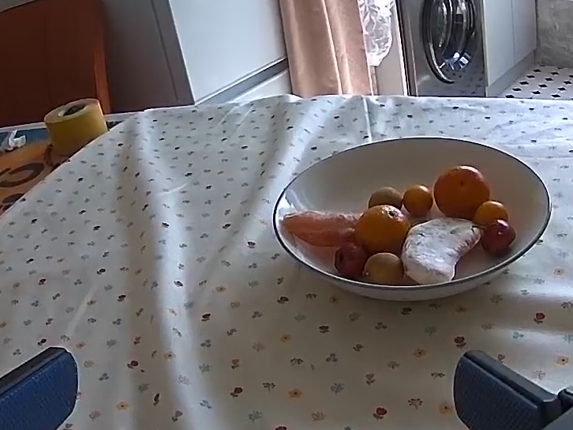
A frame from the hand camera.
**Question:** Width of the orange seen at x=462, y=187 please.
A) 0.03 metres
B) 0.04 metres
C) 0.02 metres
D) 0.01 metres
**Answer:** B

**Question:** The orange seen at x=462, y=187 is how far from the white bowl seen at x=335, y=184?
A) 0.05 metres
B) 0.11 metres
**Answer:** B

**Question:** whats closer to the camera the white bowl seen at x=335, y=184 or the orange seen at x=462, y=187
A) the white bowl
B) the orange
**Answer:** B

